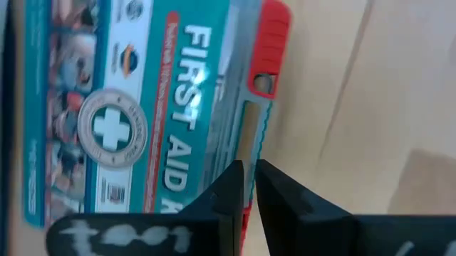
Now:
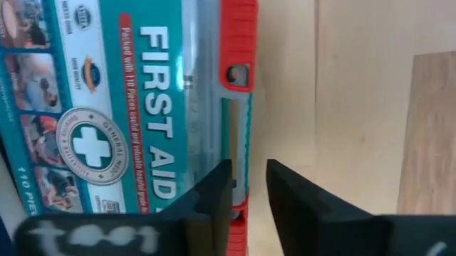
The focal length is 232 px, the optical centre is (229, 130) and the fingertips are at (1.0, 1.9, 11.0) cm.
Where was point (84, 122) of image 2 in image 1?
[110, 104]
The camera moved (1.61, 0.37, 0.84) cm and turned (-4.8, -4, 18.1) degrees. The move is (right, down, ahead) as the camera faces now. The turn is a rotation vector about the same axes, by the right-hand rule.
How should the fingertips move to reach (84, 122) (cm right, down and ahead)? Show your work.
In image 1: (110, 104)
Lens distortion: small
Without the rotation = (110, 104) rotated by (4.8, 4, -18.1) degrees = (124, 121)
Parallax in x = 124 - 84 = 40 px
Pixels from centre = 124 - 229 = -105 px
Depth = (focal length × move right - pixels from centre × move ahead) / parallax = (232 × 1.61 - (-105) × 0.84) / 40 = (373.52 - (-88.2)) / 40 = 461.72 / 40 = 11.5 cm
Right of the camera = (x - centre x) × depth / focal length = (84 - 229) × 11.5 / 232 = -7.2 cm
Down from the camera = (y - centre y) × depth / focal length = (122 - 130) × 11.5 / 232 = -0.4 cm
Offset = (right, down, depth) - fingertips = (-7.2, -0.4, 11.5) - (1.0, 1.9, 11.0) = (-8.2, -2.3, 0.5) cm
Between the fingers? no
